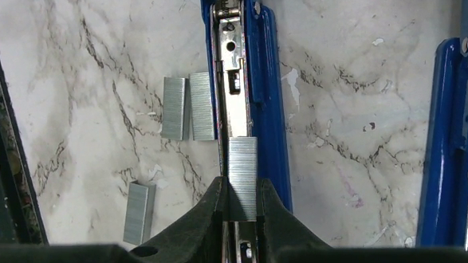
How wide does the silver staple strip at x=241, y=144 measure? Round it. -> ~0.01 metres
